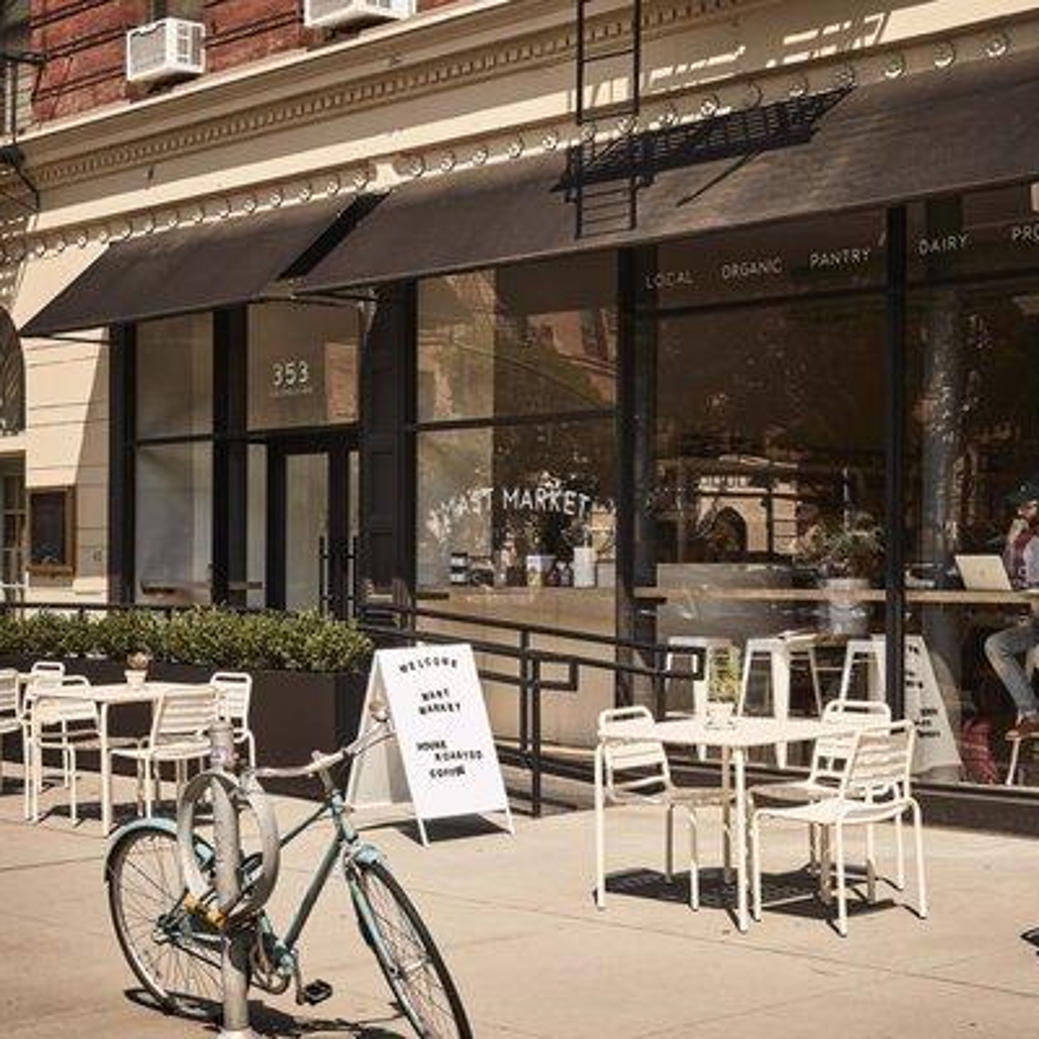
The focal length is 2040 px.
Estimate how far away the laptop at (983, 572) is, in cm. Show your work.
Edge pixels: (954, 557), (1011, 590)
Actual size ≈ 40.9 cm
Apparent size = √((1011 - 954)² + (590 - 557)²) = 66 px
Distance from the camera = focal length · actual size / apparent size = 2040 · 40.9 / 66 = 1264.2 cm
